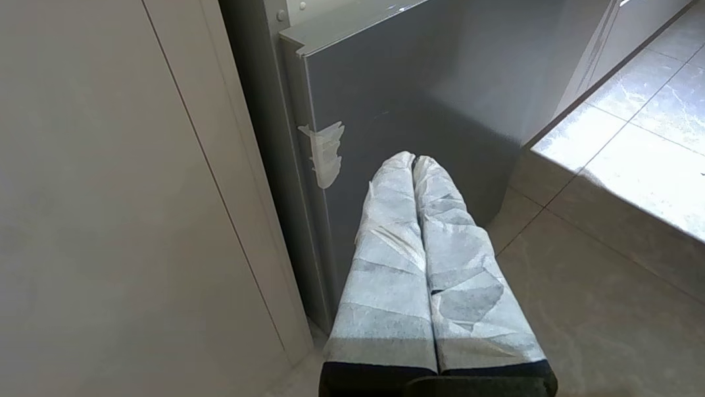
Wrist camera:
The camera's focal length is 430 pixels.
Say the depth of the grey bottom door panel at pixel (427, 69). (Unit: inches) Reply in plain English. The grey bottom door panel at pixel (427, 69) sits 21.7 in from the camera.
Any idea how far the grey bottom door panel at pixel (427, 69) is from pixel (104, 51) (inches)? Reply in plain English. Measured point to point, the grey bottom door panel at pixel (427, 69) and pixel (104, 51) are 14.3 in apart.
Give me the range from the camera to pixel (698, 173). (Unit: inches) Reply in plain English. From the lens, pixel (698, 173) is about 51.4 in away.
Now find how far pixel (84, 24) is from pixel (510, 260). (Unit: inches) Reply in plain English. In the real scene, pixel (510, 260) and pixel (84, 24) are separated by 42.1 in, point to point.
